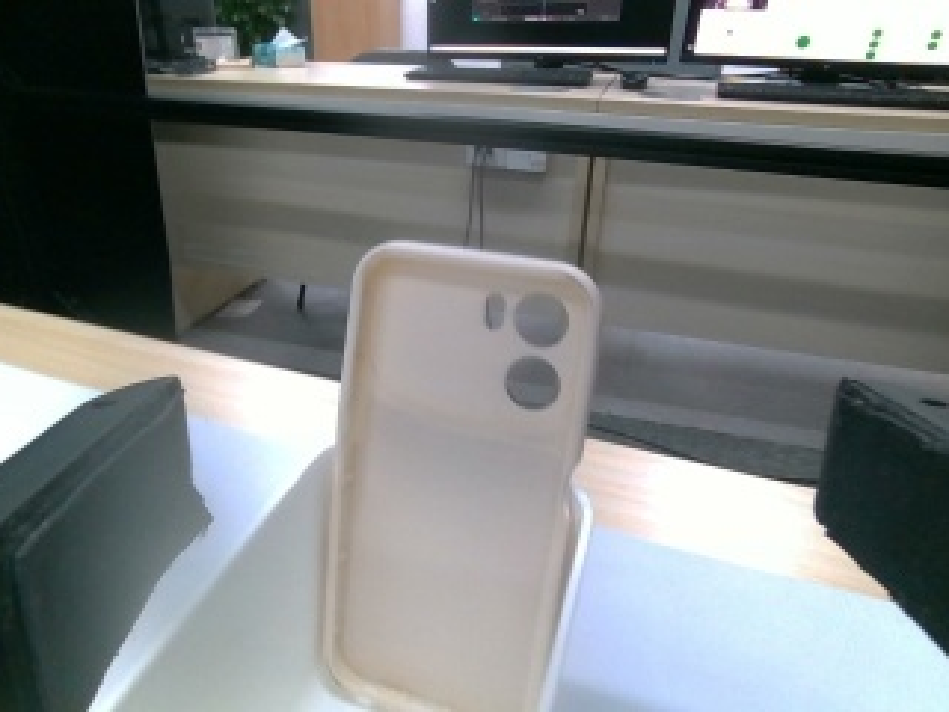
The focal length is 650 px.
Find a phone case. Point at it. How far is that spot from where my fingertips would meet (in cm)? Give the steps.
Where the fingertips would meet: pixel (494, 392), depth ≈ 11.2 cm
Phone case: pixel (473, 321), depth ≈ 21.3 cm
Forward = object depth - fingertip depth = 21.3 - 11.2 = 10.1 cm
Right of the fingertips ≈ 0.1 cm
Down from the fingertips ≈ -1.7 cm
Straight-line distance = √(forward² + right² + down²) = √(10.1² + 0.1² + (-1.7)²) = 10.2 cm
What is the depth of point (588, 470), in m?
0.400
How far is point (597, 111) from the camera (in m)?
1.237
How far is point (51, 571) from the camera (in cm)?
6.1
